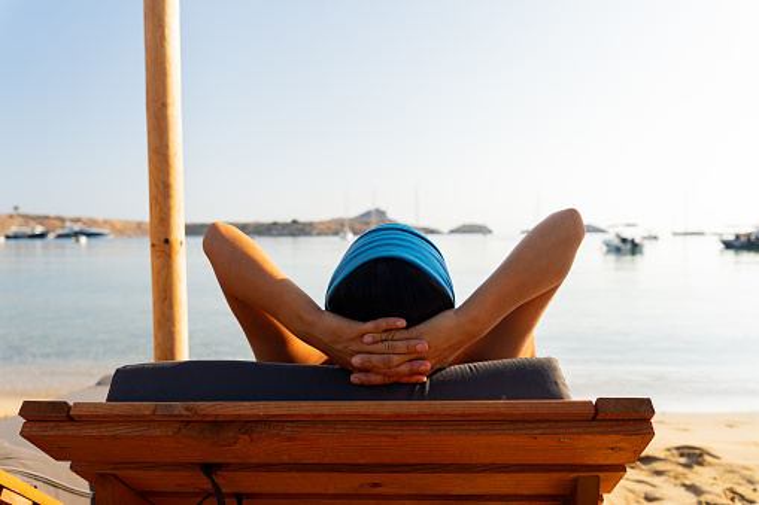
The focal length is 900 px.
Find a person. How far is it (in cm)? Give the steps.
Position in the image: (394, 301)
Edge pixels: (230, 307), (555, 292)
Size in the image = √((555 − 230)² + (307 − 292)²) = 325 px
Real size ≈ 47.1 cm
Distance = focal length × real size ÷ size in the image = 900 × 47.1 ÷ 325 = 130.4 cm
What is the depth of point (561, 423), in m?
1.053
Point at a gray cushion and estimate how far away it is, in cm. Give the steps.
Position in the image: (336, 380)
Edge pixels: (112, 380), (564, 380)
Size in the image = 564 − 112 = 452 px
Real size ≈ 59.7 cm
Distance = focal length × real size ÷ size in the image = 900 × 59.7 ÷ 452 = 118.9 cm
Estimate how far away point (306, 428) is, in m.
1.074
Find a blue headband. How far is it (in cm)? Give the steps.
Position in the image: (394, 249)
Edge pixels: (345, 253), (442, 255)
Size in the image = √((442 − 345)² + (255 − 253)²) = 97 px
Real size ≈ 14.1 cm
Distance = focal length × real size ÷ size in the image = 900 × 14.1 ÷ 97 = 130.8 cm
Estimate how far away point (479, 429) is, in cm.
105.4
